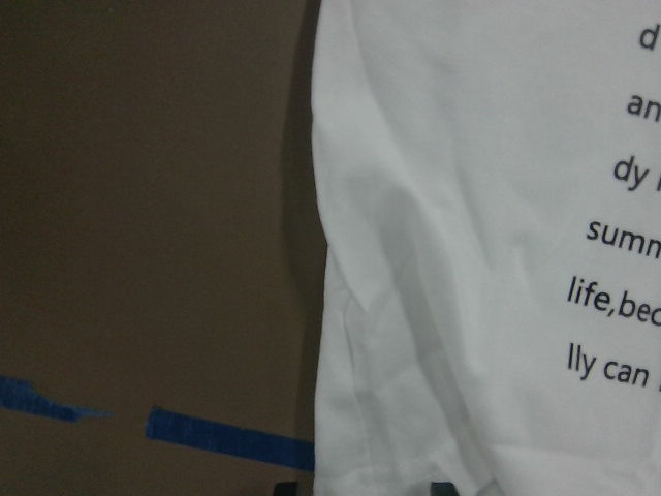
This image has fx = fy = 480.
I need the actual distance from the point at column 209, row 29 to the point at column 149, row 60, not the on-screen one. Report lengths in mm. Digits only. 21
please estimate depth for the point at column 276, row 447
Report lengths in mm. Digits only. 166
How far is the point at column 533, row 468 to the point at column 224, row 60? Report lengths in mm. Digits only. 171
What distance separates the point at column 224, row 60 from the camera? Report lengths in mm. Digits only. 155
